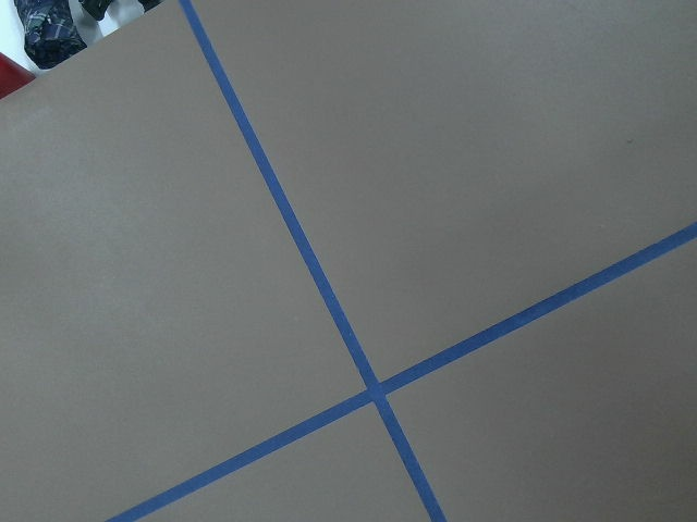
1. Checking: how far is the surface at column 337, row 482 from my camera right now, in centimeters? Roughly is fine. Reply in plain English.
Along the camera's viewing axis, the surface at column 337, row 482 is 38 cm out.
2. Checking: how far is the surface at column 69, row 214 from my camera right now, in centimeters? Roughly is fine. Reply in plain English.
Along the camera's viewing axis, the surface at column 69, row 214 is 45 cm out.
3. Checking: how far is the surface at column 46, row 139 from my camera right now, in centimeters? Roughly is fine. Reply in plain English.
Along the camera's viewing axis, the surface at column 46, row 139 is 47 cm out.
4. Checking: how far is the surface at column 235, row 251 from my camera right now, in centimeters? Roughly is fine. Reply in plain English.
Along the camera's viewing axis, the surface at column 235, row 251 is 42 cm out.
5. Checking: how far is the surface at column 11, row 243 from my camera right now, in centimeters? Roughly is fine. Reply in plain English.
Along the camera's viewing axis, the surface at column 11, row 243 is 46 cm out.
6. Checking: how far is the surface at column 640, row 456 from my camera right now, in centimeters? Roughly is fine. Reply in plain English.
Along the camera's viewing axis, the surface at column 640, row 456 is 35 cm out.
